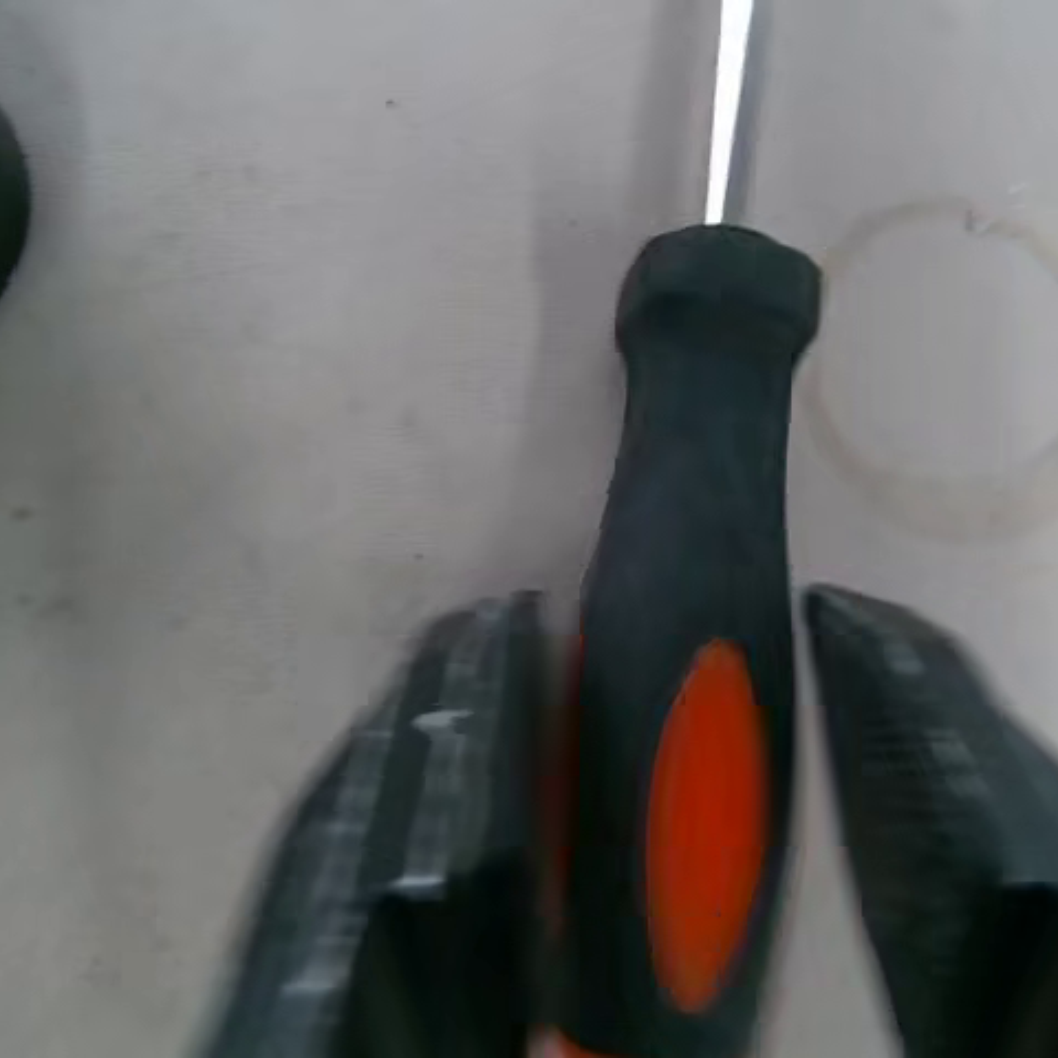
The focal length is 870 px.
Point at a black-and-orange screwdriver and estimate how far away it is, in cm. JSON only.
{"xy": [697, 728], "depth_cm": 8.3}
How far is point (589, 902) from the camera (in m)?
0.081
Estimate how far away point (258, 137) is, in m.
0.110
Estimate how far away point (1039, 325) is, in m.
0.127
